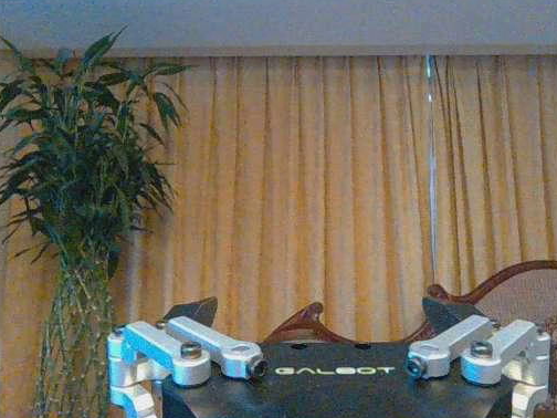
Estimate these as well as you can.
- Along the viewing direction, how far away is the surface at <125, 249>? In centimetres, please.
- 257.3 centimetres from the camera.
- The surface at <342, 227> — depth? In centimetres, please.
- The surface at <342, 227> sits about 254.6 centimetres away.
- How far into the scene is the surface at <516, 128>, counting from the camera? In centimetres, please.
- Somewhere near 260.2 centimetres.
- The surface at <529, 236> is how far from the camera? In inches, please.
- Roughly 99.1 inches.
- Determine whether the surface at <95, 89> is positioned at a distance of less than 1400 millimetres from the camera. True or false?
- false
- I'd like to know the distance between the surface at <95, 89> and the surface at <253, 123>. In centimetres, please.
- That's roughly 91.8 centimetres.
